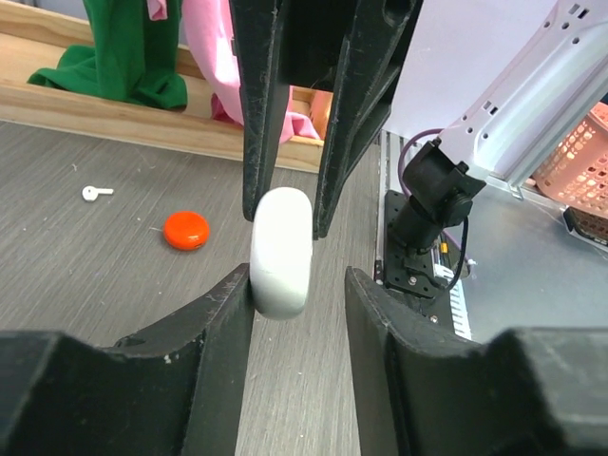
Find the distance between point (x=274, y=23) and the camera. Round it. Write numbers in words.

Twelve centimetres

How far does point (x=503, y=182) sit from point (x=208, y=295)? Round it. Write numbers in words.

Eighty centimetres

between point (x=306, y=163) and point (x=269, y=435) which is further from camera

Point (x=306, y=163)

